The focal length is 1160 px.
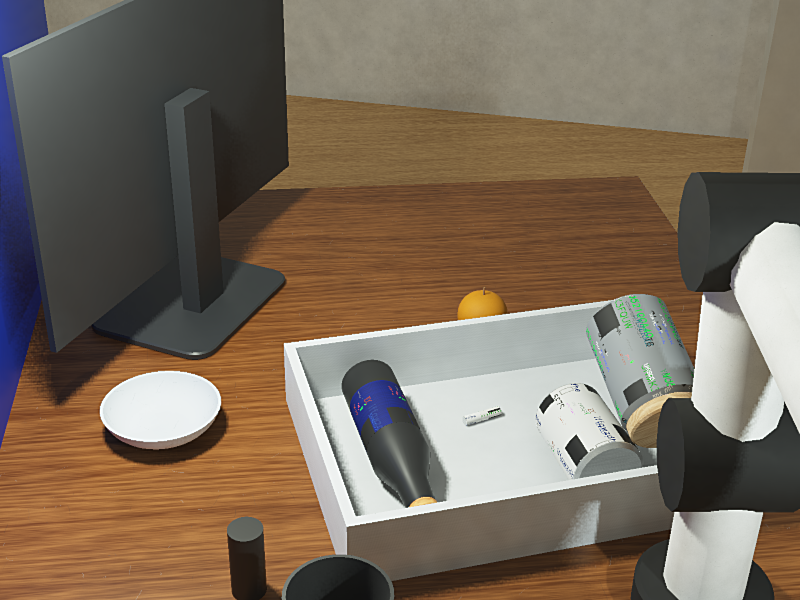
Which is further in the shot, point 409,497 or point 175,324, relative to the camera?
point 175,324

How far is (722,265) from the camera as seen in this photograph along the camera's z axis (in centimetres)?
84.6

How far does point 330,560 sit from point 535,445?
365 millimetres

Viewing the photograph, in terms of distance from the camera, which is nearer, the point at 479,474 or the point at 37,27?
the point at 479,474

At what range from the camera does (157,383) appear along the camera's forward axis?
1.285 meters

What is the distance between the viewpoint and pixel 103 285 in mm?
1273

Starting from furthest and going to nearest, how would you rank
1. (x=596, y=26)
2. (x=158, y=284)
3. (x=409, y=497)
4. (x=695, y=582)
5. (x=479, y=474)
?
(x=596, y=26) → (x=158, y=284) → (x=479, y=474) → (x=409, y=497) → (x=695, y=582)

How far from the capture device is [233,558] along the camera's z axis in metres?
1.014

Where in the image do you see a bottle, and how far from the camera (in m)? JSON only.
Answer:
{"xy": [389, 431], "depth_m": 1.153}

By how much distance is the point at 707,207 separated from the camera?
2.771 feet

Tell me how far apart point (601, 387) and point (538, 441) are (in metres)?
0.130

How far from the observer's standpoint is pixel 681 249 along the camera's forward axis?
0.916 m

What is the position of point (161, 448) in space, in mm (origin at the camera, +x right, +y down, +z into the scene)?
(-245, 153, 1197)

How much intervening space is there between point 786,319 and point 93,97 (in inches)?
28.78

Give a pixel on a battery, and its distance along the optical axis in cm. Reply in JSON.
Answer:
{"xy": [481, 415], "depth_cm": 126.1}

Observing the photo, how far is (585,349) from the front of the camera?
1365 mm

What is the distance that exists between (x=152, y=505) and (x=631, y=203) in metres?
0.909

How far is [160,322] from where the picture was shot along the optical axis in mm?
1415

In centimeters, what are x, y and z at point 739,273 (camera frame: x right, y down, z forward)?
(24.5, -1.9, 84.0)
